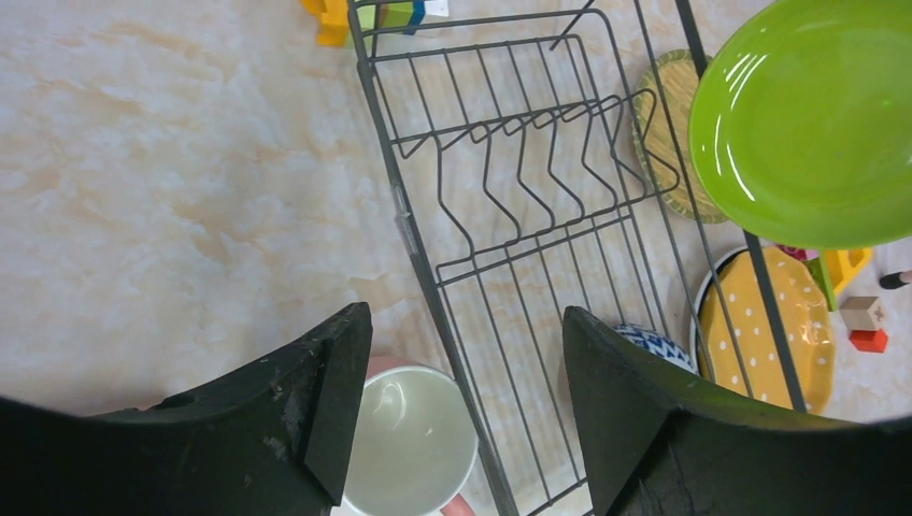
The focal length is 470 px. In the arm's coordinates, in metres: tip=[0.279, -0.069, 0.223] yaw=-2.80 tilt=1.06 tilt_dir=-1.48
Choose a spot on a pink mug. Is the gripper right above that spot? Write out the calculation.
Pink mug: pixel (416, 438)
Spot straight below the gripper: (348, 321)
Error right in the picture ~ 0.035 m
Error up in the picture ~ -0.073 m
Picture right, in the arm's axes = (cos(yaw), sin(yaw)) = (cos(-2.80), sin(-2.80)) = (-0.942, -0.335)
Picture up, in the arm's axes = (-sin(yaw), cos(yaw)) = (0.335, -0.942)
Move = error right * picture right + error up * picture up = 0.035 * (-0.942, -0.335) + (-0.073) * (0.335, -0.942) = (-0.057, 0.057) m
Goal = tip + move = (0.279, -0.069) + (-0.057, 0.057) = (0.222, -0.012) m
Length of the move = sqrt((-0.057)**2 + 0.057**2) = 0.081 m
Lined up (within 0.02 m)? 0.081 >= 0.02, so no
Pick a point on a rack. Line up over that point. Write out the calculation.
Rack: pixel (540, 228)
Spot straight below the gripper: (348, 321)
Error right in the picture ~ 0.163 m
Error up in the picture ~ 0.081 m
Picture right, in the arm's axes = (cos(yaw), sin(yaw)) = (cos(-2.80), sin(-2.80)) = (-0.942, -0.335)
Picture up, in the arm's axes = (-sin(yaw), cos(yaw)) = (0.335, -0.942)
Move = error right * picture right + error up * picture up = 0.163 * (-0.942, -0.335) + 0.081 * (0.335, -0.942) = (-0.126, -0.131) m
Goal = tip + move = (0.279, -0.069) + (-0.126, -0.131) = (0.153, -0.200) m
Length of the move = sqrt((-0.126)**2 + (-0.131)**2) = 0.182 m
Lined up before moving (within 0.02 m)? 0.182 >= 0.02, so no
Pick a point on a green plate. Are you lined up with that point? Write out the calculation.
Green plate: pixel (802, 108)
Spot straight below the gripper: (348, 321)
Error right in the picture ~ 0.232 m
Error up in the picture ~ 0.127 m
Picture right, in the arm's axes = (cos(yaw), sin(yaw)) = (cos(-2.80), sin(-2.80)) = (-0.942, -0.335)
Picture up, in the arm's axes = (-sin(yaw), cos(yaw)) = (0.335, -0.942)
Move = error right * picture right + error up * picture up = 0.232 * (-0.942, -0.335) + 0.127 * (0.335, -0.942) = (-0.176, -0.197) m
Goal = tip + move = (0.279, -0.069) + (-0.176, -0.197) = (0.103, -0.266) m
Length of the move = sqrt((-0.176)**2 + (-0.197)**2) = 0.264 m
Lined up (within 0.02 m)? 0.264 >= 0.02, so no
